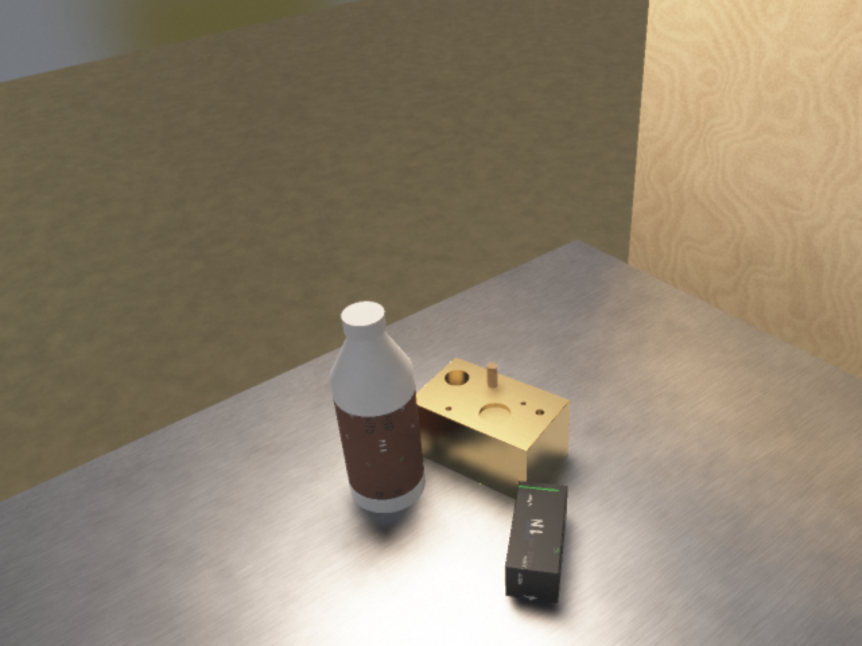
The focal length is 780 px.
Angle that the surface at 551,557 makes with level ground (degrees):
1°
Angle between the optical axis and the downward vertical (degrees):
56°
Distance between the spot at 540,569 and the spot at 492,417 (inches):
5.3 inches
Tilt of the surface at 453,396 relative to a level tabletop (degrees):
0°
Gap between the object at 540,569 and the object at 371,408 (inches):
3.1 inches
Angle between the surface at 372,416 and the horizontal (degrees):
90°
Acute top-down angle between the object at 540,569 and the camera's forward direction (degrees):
15°
